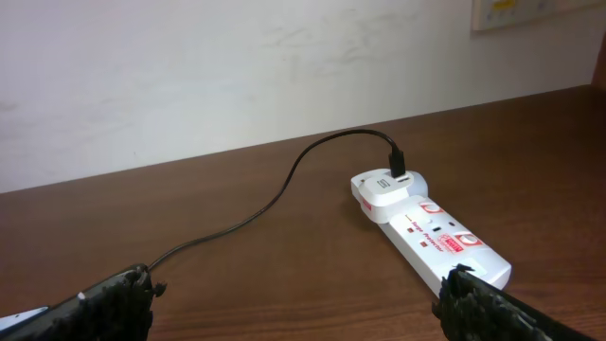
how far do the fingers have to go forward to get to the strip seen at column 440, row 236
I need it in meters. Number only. 0.171
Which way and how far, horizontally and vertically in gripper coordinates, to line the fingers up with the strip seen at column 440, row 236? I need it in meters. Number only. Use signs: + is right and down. (0.134, 0.110)
